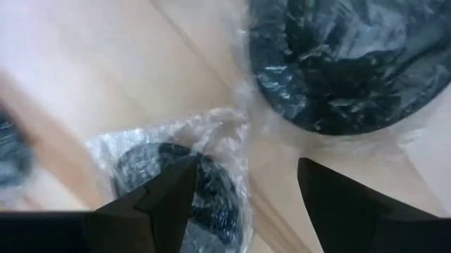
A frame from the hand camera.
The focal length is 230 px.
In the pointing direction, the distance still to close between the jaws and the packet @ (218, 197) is 0.4 inches.
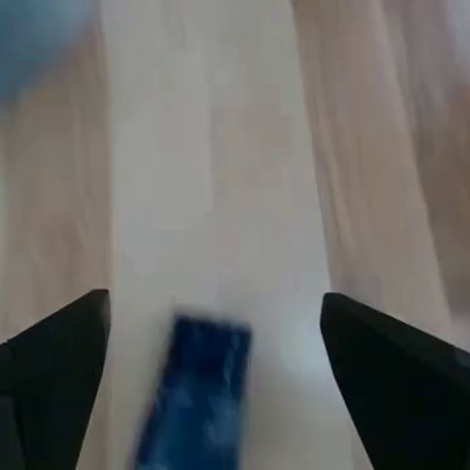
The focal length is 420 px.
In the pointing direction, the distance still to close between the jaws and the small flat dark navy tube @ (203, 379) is 0.7 inches.
